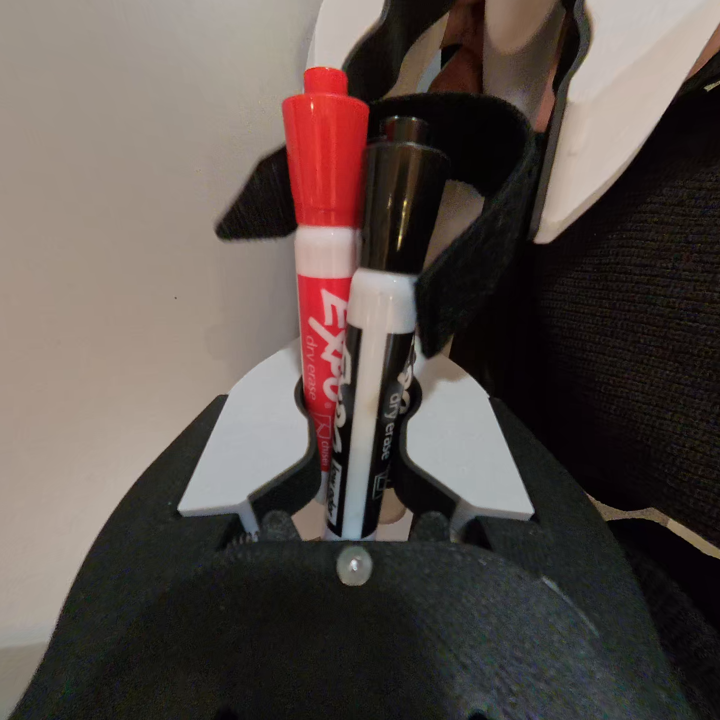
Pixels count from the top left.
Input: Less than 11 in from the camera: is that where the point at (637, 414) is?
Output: yes
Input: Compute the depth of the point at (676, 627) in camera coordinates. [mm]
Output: Somewhere near 155 mm.
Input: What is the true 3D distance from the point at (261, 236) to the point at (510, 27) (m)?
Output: roughly 0.112 m
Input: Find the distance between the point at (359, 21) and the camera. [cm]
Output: Somewhere near 7.9 cm.
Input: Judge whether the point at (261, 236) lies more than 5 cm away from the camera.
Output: yes
